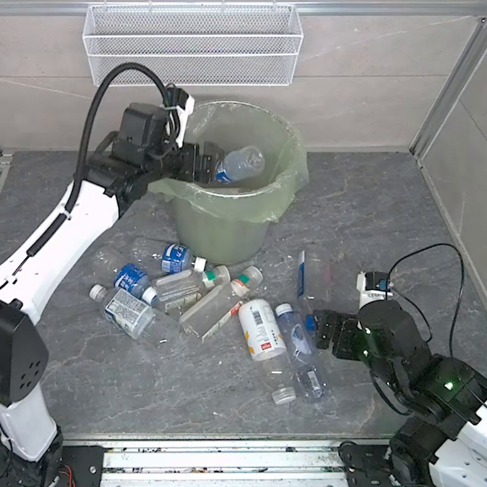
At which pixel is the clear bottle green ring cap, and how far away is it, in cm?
(174, 293), 90.2 cm
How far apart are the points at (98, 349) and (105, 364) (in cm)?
3.2
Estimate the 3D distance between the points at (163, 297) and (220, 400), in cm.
21.8
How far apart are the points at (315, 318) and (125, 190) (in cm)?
43.8
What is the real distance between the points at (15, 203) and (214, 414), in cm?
68.6
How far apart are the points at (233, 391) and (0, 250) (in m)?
0.61
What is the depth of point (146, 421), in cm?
80.7
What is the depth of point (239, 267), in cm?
99.6
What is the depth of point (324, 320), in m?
0.73
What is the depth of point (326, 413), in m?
0.82
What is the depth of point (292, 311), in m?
0.91
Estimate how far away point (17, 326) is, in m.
0.44
